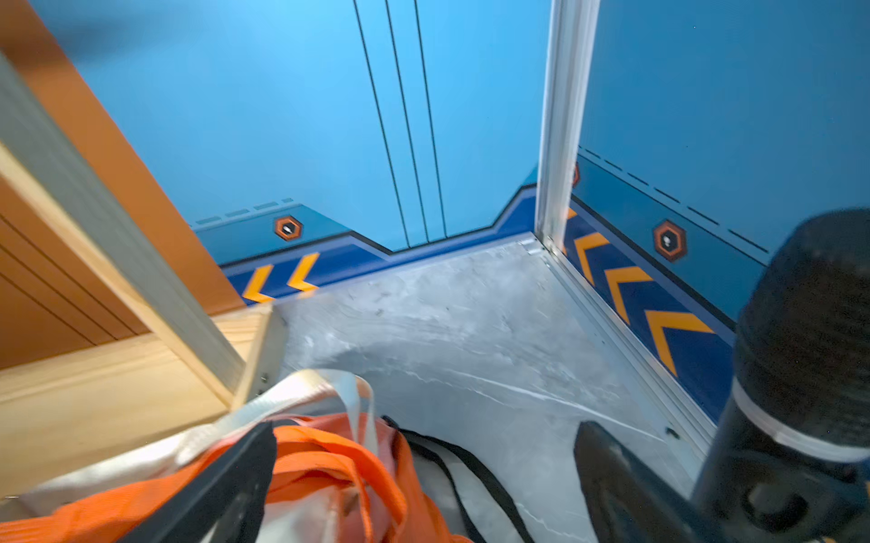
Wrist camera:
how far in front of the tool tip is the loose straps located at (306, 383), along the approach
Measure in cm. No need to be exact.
Around 17 cm

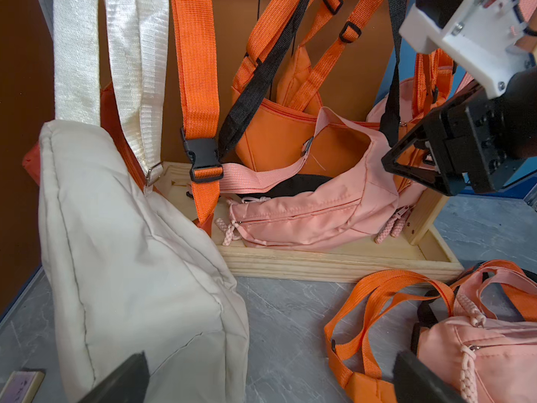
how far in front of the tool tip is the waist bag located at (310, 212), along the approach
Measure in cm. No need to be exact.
Around 25 cm

